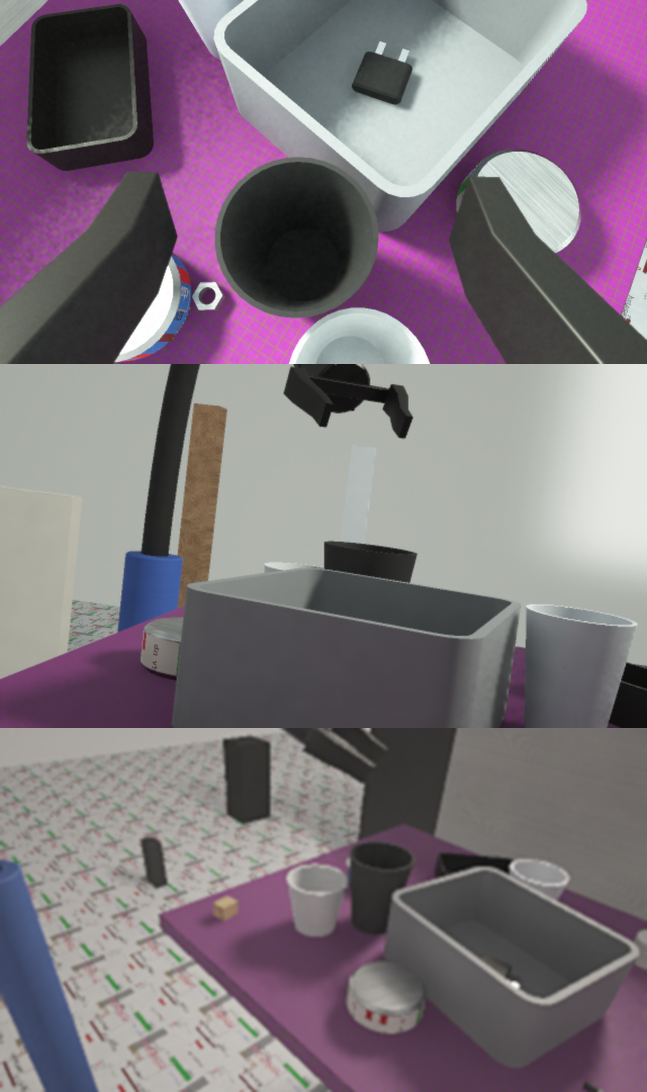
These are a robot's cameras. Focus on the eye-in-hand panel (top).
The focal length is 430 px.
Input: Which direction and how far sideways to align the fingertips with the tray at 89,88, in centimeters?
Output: left 20.4 cm
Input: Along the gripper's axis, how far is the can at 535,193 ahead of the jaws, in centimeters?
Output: approx. 15.2 cm
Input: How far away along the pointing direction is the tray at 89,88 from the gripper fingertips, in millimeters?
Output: approx. 261 mm
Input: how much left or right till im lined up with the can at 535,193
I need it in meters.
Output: right 0.160 m
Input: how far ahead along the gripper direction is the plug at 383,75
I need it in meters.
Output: approx. 0.261 m
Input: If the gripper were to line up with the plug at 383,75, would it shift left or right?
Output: right
